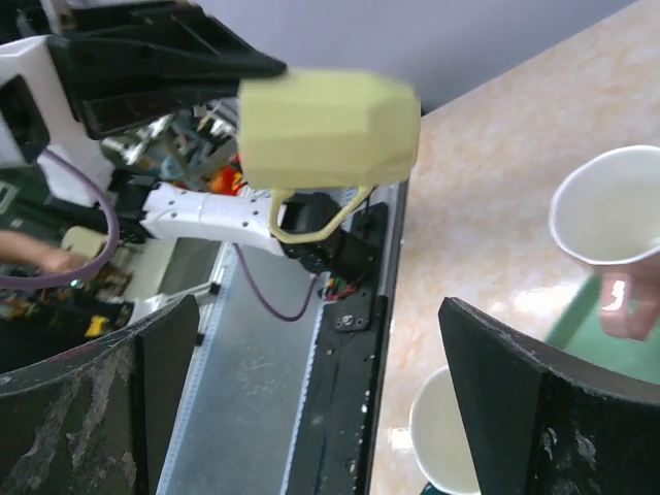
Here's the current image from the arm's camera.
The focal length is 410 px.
How far is the point at (570, 409) from me, looking through this camera? 7.2 cm
i need the depth for the point at (110, 339) 10.0 cm
Guess how far the point at (235, 240) is from the lens. 53.0 cm
How far away from the viewer does the point at (300, 138) sit? 24.2 cm
